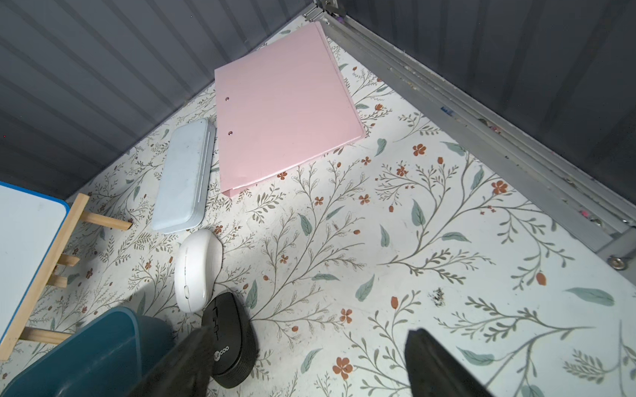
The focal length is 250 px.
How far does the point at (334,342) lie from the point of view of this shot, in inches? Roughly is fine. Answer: 11
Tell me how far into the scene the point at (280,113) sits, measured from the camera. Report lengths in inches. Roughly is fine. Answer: 17
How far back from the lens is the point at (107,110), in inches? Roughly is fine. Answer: 21
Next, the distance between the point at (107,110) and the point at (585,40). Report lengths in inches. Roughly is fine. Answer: 29
